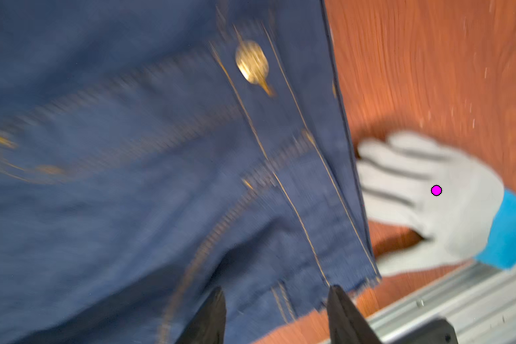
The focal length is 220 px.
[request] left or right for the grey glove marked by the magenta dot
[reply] right
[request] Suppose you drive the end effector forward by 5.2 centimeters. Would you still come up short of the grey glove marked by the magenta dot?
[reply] yes
